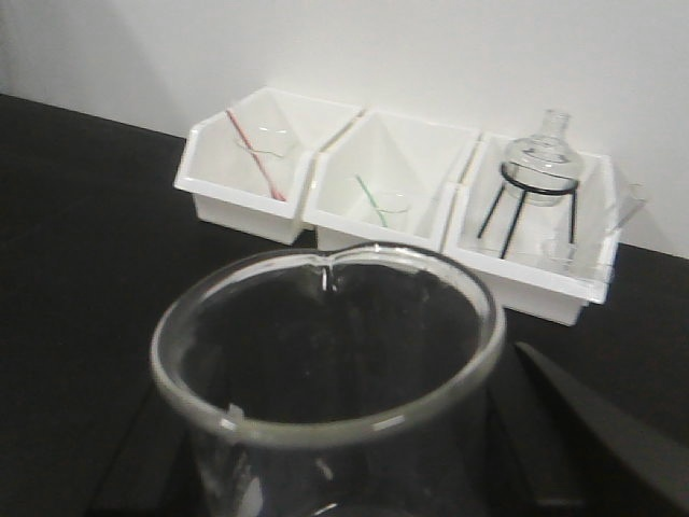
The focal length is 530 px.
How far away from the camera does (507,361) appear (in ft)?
0.329

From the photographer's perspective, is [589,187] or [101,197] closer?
[589,187]

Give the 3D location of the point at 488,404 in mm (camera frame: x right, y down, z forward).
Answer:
(24, 28, 91)

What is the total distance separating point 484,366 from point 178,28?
2.687ft

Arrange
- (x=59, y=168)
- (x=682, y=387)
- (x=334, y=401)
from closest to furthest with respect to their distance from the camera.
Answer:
(x=334, y=401), (x=682, y=387), (x=59, y=168)

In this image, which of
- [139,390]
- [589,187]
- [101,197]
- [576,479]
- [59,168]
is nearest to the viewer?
[576,479]

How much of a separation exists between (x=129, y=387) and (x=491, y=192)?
459 mm

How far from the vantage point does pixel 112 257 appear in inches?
23.09

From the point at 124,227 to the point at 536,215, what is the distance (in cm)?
49.0

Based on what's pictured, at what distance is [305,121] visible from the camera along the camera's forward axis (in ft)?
2.539

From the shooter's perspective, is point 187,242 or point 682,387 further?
point 187,242

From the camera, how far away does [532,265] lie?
24.06 inches

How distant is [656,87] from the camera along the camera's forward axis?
61.1cm

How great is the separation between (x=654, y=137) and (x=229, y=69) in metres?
0.575

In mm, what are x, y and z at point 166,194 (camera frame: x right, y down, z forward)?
(-237, -61, 711)

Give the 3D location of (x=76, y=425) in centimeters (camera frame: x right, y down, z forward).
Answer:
(-20.4, 14.2, 40.9)

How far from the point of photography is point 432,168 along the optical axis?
0.736 metres

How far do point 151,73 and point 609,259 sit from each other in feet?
2.319

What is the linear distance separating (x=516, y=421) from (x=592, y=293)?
0.464 meters

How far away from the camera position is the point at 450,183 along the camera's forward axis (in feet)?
1.835

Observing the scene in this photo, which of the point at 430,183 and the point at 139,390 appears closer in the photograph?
the point at 139,390

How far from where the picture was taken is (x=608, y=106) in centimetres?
63.8

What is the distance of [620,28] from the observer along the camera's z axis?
1.954 ft
